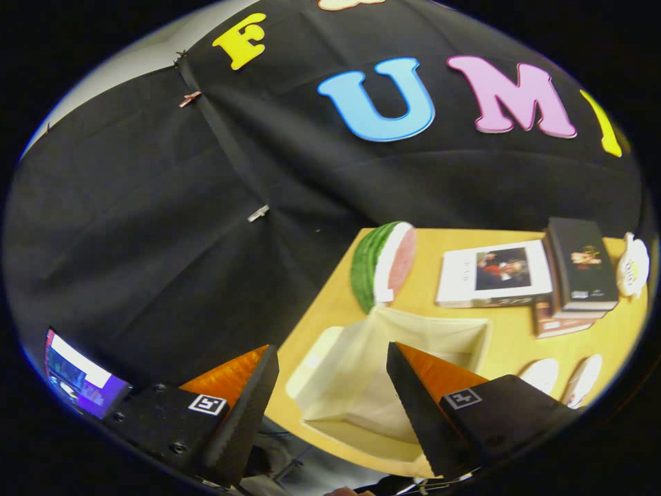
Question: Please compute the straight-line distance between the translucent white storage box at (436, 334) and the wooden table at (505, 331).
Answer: My estimate is 21 cm.

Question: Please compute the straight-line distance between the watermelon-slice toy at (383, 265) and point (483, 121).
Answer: My estimate is 58 cm.

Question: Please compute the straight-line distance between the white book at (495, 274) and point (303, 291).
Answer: My estimate is 89 cm.

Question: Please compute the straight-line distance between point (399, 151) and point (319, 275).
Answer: My estimate is 75 cm.

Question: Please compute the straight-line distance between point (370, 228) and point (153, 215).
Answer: My estimate is 81 cm.

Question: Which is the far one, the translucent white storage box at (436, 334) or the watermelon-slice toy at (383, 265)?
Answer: It would be the watermelon-slice toy.

